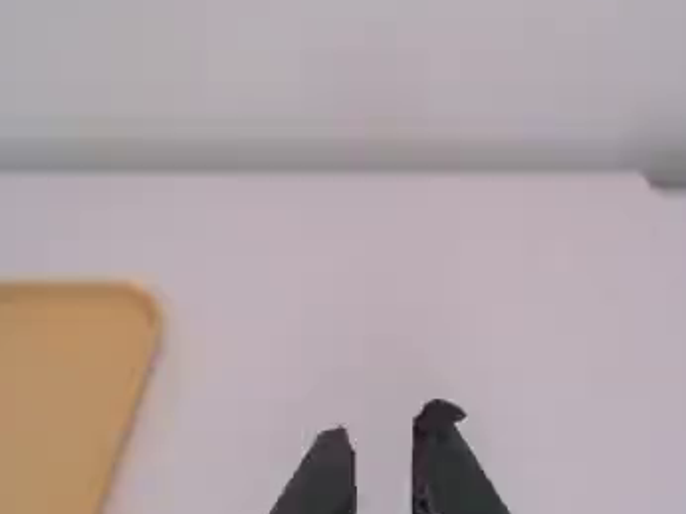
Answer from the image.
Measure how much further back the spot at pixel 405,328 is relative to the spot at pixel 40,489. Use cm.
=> 8.6 centimetres
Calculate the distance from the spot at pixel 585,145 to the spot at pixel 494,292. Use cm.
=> 20.4 centimetres
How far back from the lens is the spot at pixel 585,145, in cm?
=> 60.0 centimetres
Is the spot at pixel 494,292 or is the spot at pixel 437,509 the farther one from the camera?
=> the spot at pixel 494,292
